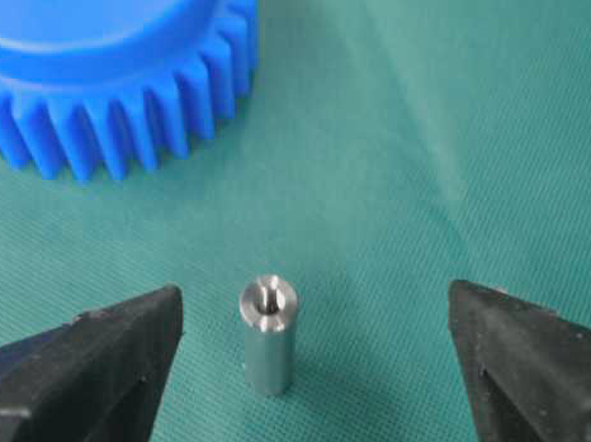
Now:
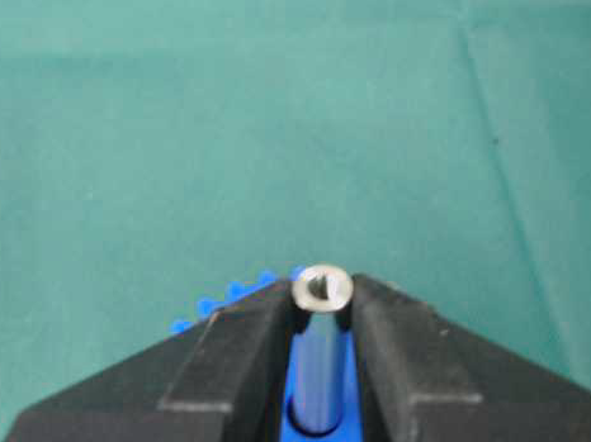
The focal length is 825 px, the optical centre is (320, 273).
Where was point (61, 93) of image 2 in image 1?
out of view
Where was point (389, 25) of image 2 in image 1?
out of view
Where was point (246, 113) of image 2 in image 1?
out of view
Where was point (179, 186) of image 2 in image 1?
out of view
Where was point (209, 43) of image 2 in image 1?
out of view
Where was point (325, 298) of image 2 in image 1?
moved
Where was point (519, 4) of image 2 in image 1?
out of view
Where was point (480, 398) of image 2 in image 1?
on the gripper
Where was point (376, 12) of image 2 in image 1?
out of view
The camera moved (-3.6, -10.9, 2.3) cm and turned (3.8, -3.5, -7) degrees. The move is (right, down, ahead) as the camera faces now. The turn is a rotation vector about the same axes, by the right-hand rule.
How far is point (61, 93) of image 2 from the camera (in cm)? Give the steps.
In image 1: out of view, so can't triangulate
Depth by eye ≈ 27.7 cm
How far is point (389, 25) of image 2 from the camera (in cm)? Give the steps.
In image 1: out of view, so can't triangulate
Depth by eye ≈ 29.8 cm
